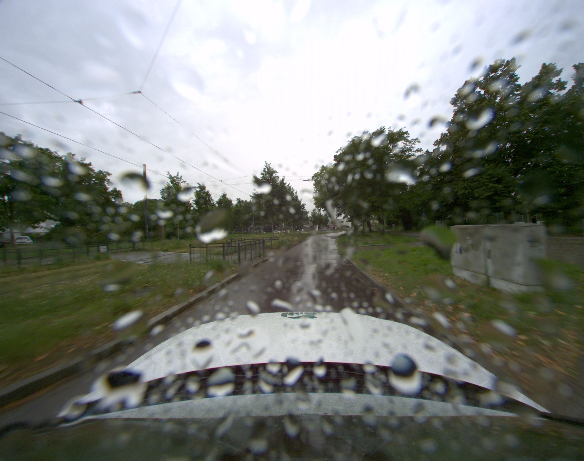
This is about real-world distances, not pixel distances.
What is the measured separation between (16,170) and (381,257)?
30308mm

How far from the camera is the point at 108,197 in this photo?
1021 inches

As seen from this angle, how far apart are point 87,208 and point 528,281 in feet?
101

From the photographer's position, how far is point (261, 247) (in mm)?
12152

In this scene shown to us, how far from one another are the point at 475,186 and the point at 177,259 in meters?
20.9

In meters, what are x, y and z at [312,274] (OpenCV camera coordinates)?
(0.55, 1.53, 7.45)

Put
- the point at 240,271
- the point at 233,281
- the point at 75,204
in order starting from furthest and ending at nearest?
the point at 75,204
the point at 240,271
the point at 233,281

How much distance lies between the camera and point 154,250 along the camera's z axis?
1750 centimetres

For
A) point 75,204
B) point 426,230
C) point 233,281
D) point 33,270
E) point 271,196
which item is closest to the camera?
point 233,281

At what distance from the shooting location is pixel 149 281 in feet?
19.8

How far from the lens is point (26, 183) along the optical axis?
17954mm

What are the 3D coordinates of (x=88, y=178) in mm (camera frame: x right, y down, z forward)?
(-22096, -5320, 23243)

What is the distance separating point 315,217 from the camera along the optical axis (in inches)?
2324

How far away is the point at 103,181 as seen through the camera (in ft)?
81.9

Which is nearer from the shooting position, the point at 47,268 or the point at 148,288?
the point at 148,288

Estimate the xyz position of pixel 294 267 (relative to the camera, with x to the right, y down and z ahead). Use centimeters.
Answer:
(-6, 155, 884)

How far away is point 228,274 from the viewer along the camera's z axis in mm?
7138

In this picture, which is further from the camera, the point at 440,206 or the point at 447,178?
the point at 440,206

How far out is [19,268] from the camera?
8788 millimetres

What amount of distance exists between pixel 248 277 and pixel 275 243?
376 inches

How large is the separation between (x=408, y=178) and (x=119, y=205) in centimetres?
3531

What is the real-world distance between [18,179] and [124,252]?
11.1 metres
